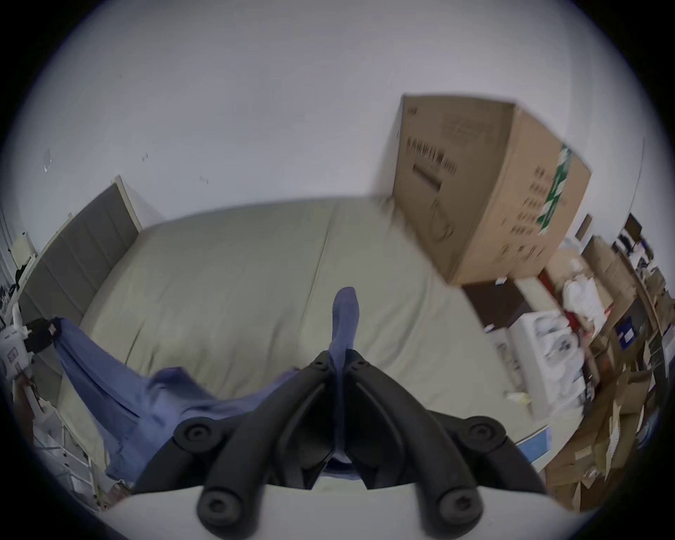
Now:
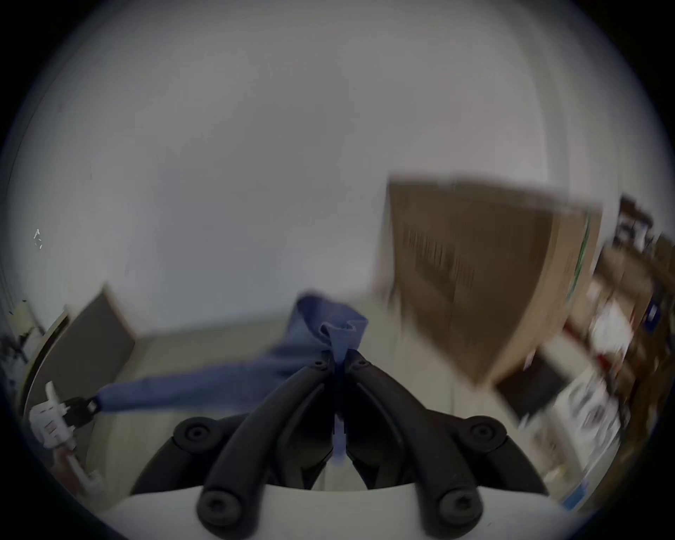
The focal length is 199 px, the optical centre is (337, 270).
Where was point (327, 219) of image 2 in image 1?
[342, 121]
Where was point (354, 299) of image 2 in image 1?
[355, 199]
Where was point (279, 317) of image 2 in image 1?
[282, 204]
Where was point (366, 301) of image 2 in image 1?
[364, 202]
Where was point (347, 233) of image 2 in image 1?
[357, 136]
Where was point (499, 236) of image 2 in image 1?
[476, 129]
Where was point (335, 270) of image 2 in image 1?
[341, 167]
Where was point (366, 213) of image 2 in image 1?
[377, 124]
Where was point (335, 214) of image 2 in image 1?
[350, 118]
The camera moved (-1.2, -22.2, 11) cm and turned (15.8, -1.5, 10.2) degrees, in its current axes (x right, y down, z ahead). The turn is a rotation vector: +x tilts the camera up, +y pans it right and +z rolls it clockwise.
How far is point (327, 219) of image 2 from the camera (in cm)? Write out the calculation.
In image 1: (342, 121)
Lens distortion: too large to triangulate
Estimated depth: about 71.4 cm
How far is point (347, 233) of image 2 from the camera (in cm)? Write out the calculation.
In image 1: (357, 136)
Lens distortion: too large to triangulate
Estimated depth: about 74.9 cm
